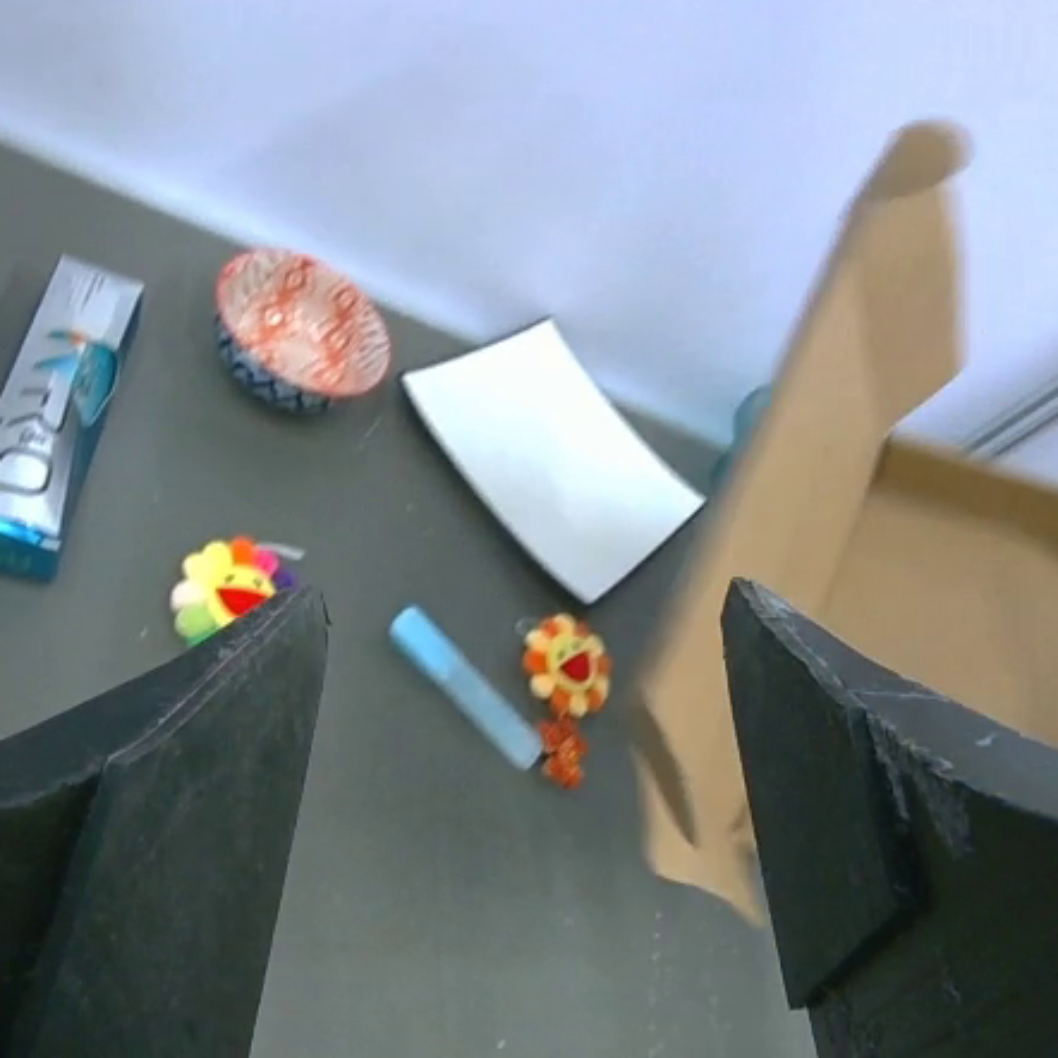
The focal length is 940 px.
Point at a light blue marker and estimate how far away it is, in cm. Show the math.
Pixel: (420, 640)
Endpoints: (397, 617), (539, 759)
Size in pixels = sqrt((539 - 397)^2 + (759 - 617)^2) = 201 px
True size ≈ 12.0 cm
Depth = focal length * true size / size in pixels = 940 * 12.0 / 201 = 56.1 cm
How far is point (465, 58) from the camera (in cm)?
61.9
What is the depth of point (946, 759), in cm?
7.8
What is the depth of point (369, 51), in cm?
60.8
